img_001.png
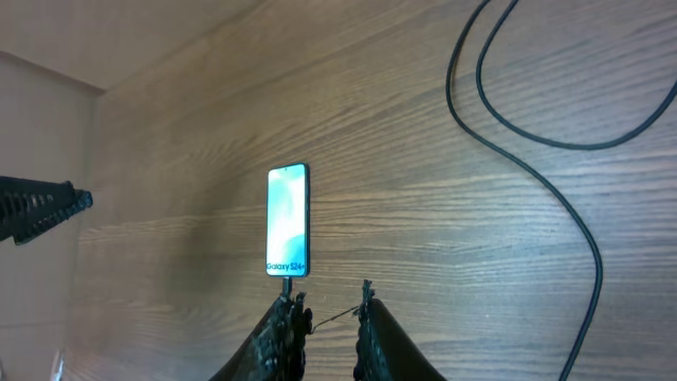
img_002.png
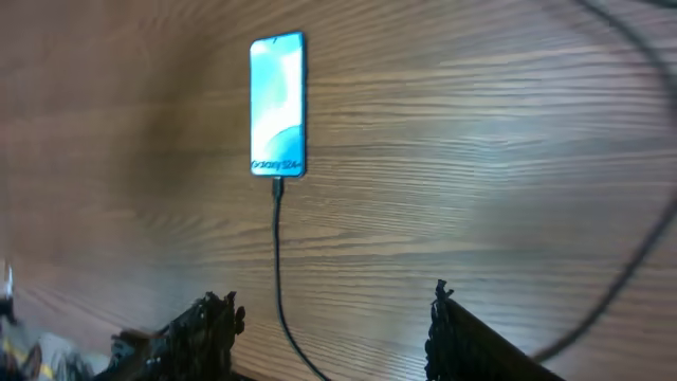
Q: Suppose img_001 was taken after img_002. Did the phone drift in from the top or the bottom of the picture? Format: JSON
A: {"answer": "the top"}
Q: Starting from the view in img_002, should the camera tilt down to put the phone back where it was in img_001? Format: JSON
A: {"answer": "no"}
